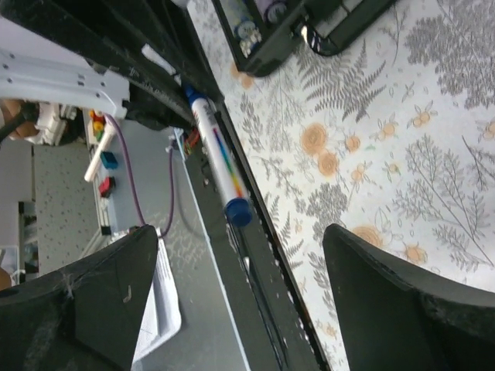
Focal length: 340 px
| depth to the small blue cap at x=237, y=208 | 132mm. |
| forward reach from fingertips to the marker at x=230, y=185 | 9mm. |
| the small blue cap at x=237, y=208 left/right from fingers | 1mm to the left. |
